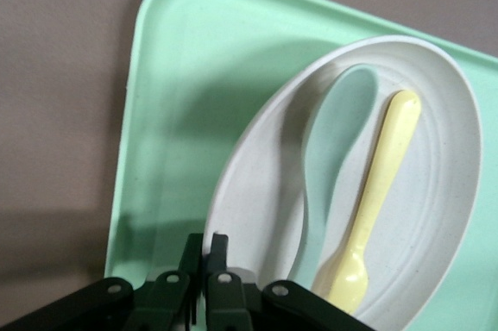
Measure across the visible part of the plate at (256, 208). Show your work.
Actual size ~ 13.9 cm
Opposite edges: (317, 270), (408, 36)
Apparent size = sqrt((408 - 317)**2 + (270 - 36)**2) = 251 px
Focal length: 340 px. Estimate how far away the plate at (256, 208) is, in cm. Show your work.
Distance from the camera = focal length * actual size / apparent size = 340 * 13.9 / 251 = 18.8 cm
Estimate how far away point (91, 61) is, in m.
0.15
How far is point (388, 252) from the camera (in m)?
0.22
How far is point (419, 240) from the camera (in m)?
0.23
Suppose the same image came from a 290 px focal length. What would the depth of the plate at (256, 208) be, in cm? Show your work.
Distance from the camera = focal length * actual size / apparent size = 290 * 13.9 / 251 = 16.1 cm
